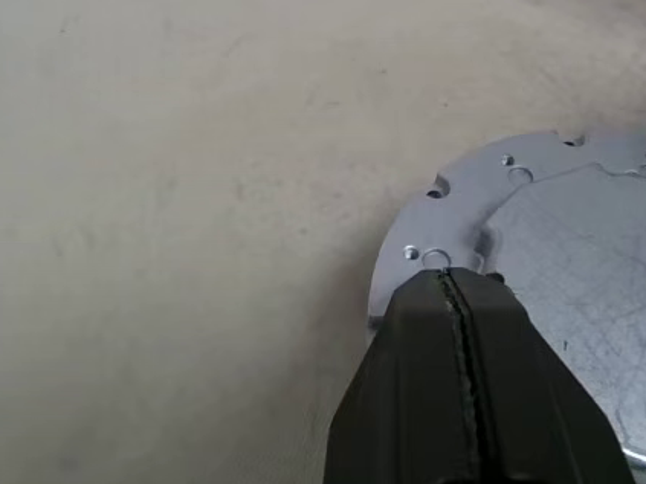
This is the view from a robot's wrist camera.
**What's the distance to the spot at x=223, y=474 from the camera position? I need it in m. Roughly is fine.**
0.12 meters.

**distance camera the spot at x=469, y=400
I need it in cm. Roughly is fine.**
6 centimeters.

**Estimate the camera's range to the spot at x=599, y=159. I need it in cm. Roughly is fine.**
12 centimeters.

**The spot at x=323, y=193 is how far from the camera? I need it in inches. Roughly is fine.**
6 inches.

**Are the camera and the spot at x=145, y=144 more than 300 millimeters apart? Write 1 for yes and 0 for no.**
0

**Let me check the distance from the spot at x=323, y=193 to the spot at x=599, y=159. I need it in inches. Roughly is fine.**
3 inches.

